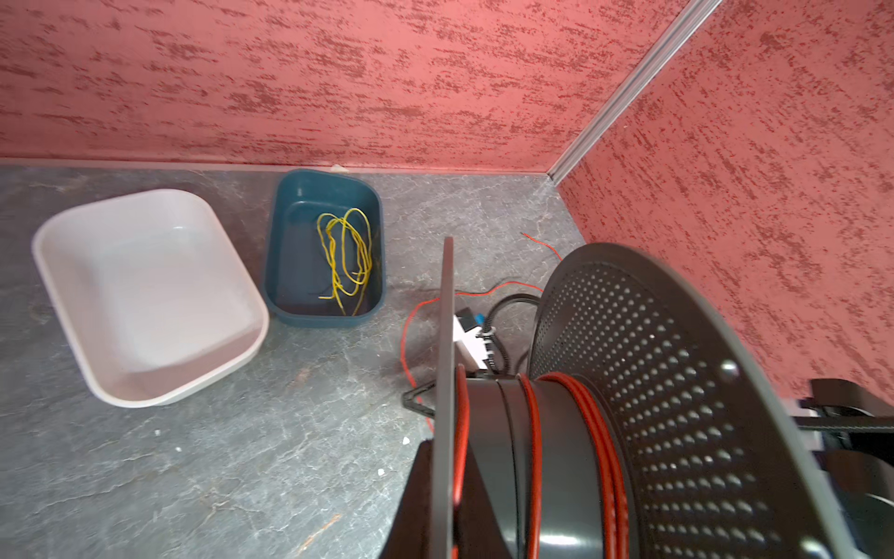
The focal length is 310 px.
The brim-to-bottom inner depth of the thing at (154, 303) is 6.4 centimetres.
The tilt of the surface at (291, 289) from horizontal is 2°.
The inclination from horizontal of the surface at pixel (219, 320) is 3°.
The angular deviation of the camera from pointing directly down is 37°.
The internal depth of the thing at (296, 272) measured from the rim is 6.2 centimetres.
